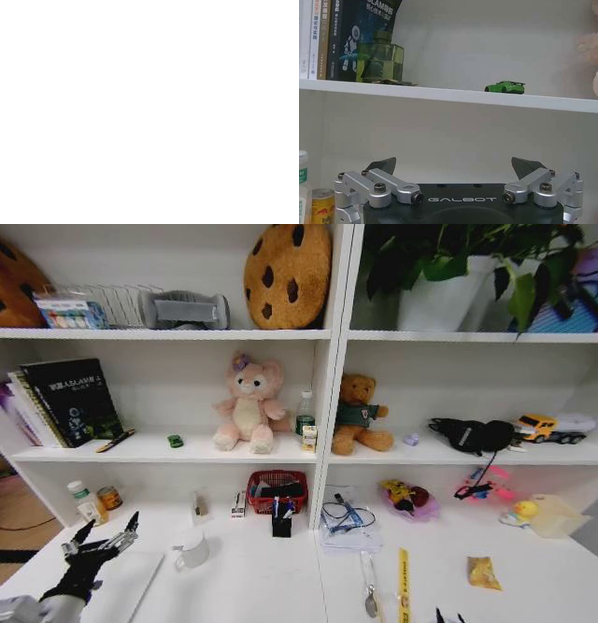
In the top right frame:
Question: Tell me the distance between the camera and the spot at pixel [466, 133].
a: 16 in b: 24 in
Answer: b

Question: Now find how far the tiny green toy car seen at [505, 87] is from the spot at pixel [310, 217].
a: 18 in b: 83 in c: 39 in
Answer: a

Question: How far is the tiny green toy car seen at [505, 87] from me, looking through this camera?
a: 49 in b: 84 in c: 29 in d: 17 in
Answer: d

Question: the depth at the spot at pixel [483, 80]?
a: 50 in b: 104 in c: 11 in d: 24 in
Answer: d

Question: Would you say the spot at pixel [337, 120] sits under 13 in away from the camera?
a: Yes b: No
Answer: b

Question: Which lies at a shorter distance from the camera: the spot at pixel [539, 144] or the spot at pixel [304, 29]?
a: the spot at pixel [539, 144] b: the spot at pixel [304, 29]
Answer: b

